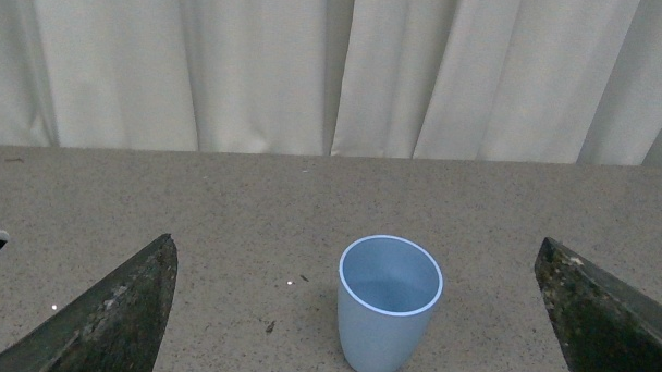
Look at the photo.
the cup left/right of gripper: right
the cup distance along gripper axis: 0.200 meters
